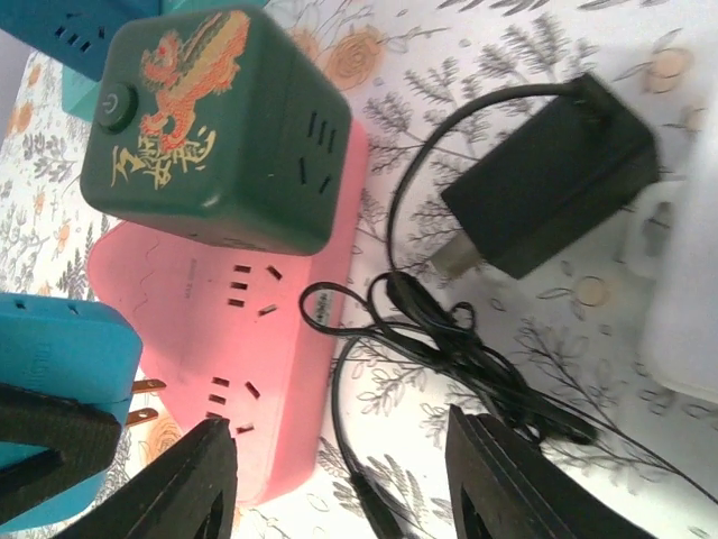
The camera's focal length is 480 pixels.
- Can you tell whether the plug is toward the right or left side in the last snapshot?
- Right
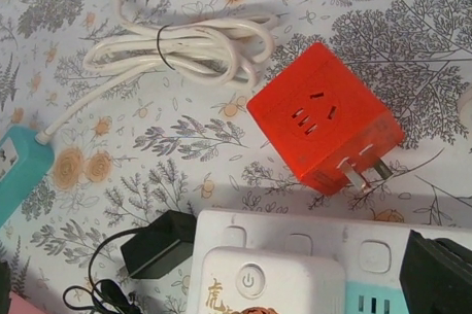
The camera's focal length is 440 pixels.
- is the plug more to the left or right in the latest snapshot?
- Right
